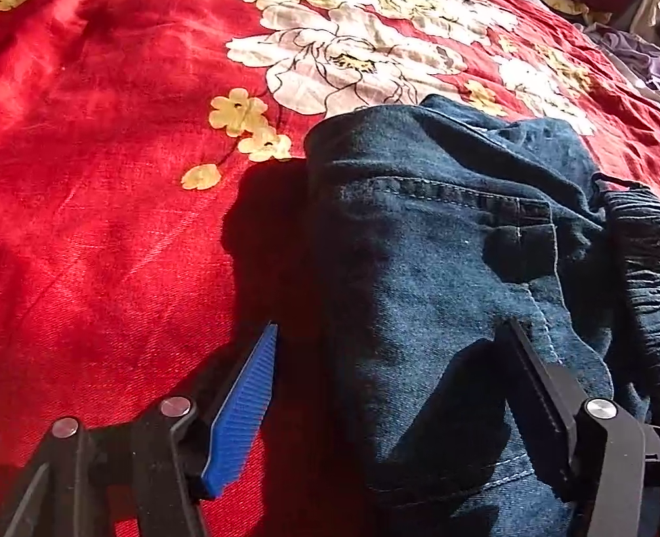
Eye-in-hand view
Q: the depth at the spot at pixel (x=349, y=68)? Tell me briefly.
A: Roughly 22.0 centimeters.
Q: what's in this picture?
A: A robot gripper is positioned over a blue denim garment on a red floral cloth.
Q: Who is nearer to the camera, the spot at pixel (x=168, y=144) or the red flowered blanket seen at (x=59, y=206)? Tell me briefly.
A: The red flowered blanket seen at (x=59, y=206) is nearer.
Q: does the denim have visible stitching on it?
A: Yes, there are visible stitch lines on the denim.
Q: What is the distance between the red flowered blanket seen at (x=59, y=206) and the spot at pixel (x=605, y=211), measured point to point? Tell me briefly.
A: The distance is about 21.7 centimeters.
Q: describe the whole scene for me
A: A dark blue denim garment lies on a red fabric printed with pale and yellow flowers. Two black gripper fingers, the left one with a blue ridged pad, reach in from the bottom. Bright light casts strong shadows across the cloth.
